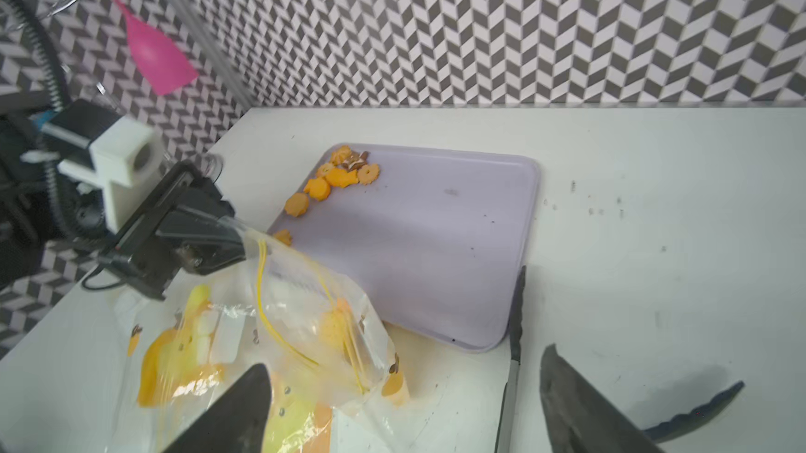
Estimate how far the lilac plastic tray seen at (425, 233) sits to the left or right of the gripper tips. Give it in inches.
Right 2.5 in

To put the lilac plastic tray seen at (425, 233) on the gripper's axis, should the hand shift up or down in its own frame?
Down

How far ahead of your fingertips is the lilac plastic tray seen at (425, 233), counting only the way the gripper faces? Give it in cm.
~28.7 cm

